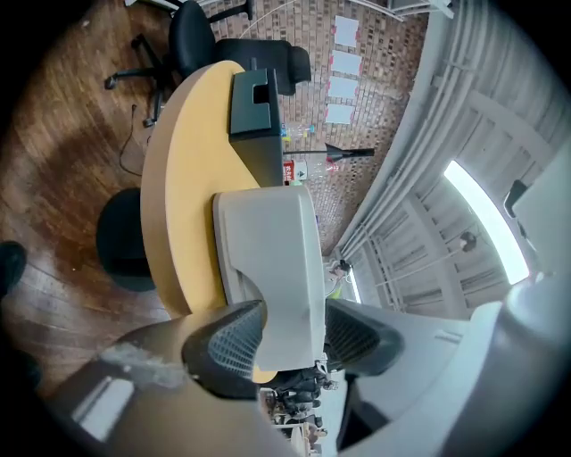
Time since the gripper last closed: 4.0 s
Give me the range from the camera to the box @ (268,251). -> 9cm
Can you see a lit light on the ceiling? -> Yes, a long bright one.
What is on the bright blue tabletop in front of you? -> The tabletop is actually a light yellow wood color, and a large white bin-like object and a dark box are on it.
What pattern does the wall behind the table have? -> The wall has a brick pattern.
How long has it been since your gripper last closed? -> 4.0 s
